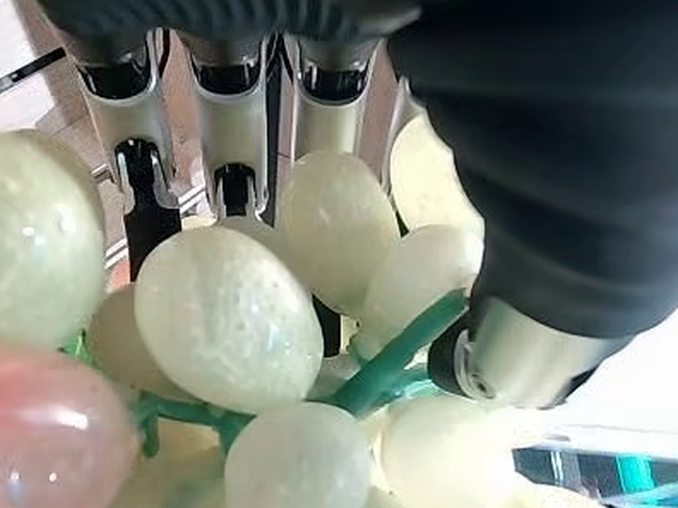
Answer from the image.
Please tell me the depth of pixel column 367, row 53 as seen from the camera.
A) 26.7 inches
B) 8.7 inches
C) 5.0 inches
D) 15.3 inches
C)
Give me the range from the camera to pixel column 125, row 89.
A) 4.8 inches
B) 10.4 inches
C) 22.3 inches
A)
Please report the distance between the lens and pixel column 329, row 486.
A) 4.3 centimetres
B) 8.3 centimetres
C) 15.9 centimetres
B)
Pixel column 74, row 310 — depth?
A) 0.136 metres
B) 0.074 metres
B)
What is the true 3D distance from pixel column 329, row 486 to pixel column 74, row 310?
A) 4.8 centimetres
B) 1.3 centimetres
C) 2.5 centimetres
A)
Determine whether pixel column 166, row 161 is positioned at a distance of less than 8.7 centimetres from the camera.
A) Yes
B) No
B)
